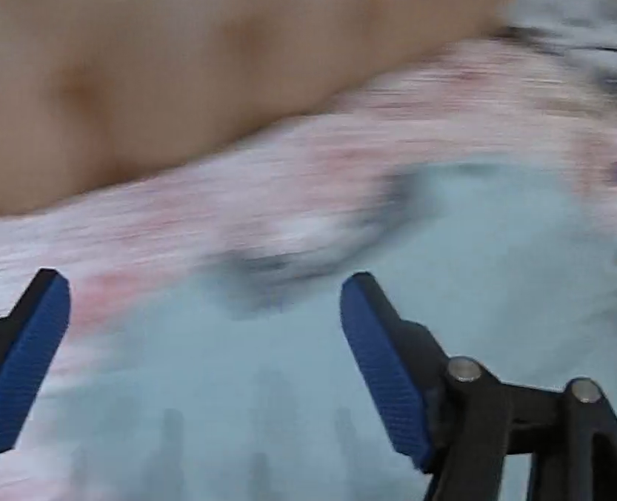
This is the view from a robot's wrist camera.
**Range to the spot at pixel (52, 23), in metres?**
0.200 metres

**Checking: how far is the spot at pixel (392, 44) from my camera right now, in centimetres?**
42.2 centimetres

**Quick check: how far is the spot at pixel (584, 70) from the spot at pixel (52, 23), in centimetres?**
61.2 centimetres

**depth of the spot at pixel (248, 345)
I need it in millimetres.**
232 millimetres

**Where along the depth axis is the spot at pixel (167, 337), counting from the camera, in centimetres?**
22.6 centimetres

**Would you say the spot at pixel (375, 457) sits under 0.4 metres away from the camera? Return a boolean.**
true

